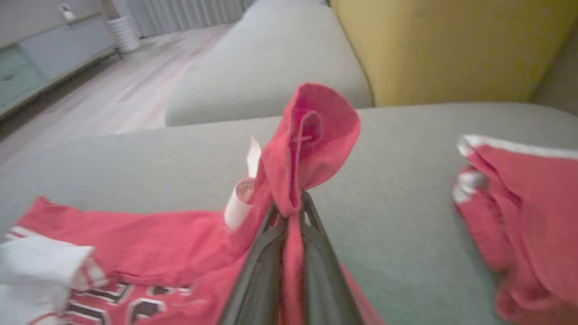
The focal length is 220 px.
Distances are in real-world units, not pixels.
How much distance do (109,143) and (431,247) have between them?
21.39 inches

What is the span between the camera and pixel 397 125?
1.076 feet

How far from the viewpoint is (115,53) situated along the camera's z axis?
2679 mm

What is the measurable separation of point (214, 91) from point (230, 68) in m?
0.106

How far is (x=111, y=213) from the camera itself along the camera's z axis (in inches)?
10.09

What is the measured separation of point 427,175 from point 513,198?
0.093 m

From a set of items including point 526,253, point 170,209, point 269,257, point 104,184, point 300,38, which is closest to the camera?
point 269,257

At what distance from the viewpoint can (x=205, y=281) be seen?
7.10 inches

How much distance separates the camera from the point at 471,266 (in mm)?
176

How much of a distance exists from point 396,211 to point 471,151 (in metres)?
0.082

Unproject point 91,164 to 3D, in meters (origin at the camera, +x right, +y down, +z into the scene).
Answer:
(-0.337, -0.028, 0.370)

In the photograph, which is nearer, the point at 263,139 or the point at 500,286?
the point at 500,286

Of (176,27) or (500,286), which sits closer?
(500,286)

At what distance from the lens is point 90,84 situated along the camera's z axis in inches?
79.81

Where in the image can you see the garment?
(312, 131)

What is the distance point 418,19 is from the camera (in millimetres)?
371

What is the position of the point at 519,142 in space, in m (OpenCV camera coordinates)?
(0.297, -0.049, 0.275)

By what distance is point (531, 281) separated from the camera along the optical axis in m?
0.126
